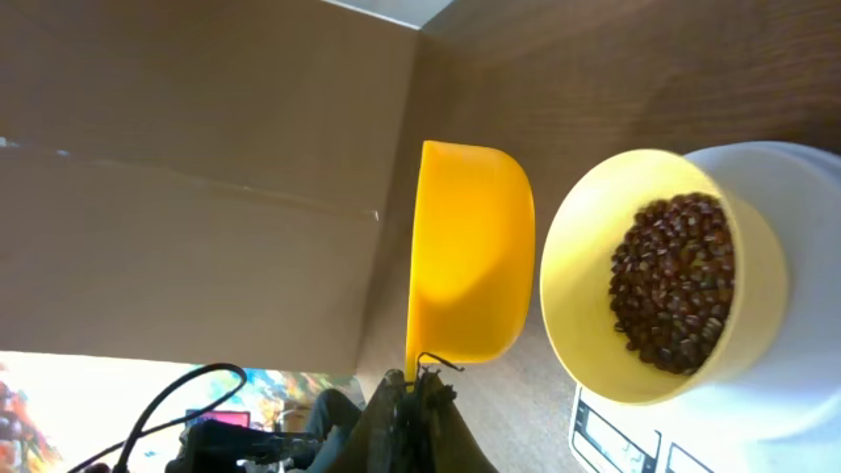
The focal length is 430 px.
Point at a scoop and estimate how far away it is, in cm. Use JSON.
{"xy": [469, 250], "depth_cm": 10.7}
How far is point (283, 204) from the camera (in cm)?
92.9
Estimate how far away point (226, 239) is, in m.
0.92
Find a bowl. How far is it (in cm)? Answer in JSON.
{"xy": [659, 275], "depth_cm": 22.5}
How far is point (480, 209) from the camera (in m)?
0.11
